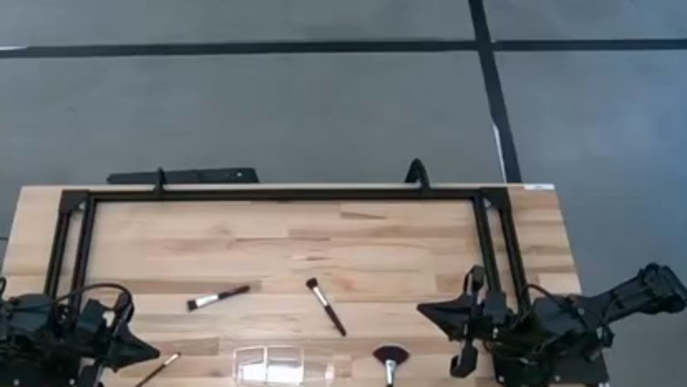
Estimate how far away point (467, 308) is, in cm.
85.9
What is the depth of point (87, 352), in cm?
84.5
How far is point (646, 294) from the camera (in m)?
0.871
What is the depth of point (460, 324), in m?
0.839
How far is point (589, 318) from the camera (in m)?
0.850
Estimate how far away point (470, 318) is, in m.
0.860
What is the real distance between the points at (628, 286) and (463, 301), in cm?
28.5
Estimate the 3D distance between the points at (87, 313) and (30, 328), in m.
0.080
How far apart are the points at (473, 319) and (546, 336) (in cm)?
11.4
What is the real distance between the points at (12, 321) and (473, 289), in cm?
72.8
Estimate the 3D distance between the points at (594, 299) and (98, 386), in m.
0.823
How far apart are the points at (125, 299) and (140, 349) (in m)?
0.087
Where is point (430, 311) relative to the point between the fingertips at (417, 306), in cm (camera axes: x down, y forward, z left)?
0.7, -1.2, -1.9
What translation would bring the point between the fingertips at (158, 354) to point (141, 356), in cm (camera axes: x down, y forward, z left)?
0.1, -1.1, 2.4
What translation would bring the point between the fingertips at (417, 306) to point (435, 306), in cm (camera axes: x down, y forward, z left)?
-0.1, -1.0, -2.7
